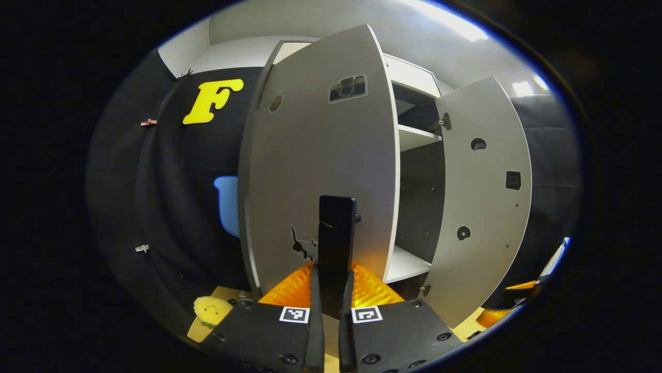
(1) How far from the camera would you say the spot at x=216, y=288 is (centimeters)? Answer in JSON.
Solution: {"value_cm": 51.7}
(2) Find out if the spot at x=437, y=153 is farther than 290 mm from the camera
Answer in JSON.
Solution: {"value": true}
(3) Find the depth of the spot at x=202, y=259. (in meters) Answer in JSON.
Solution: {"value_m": 0.484}
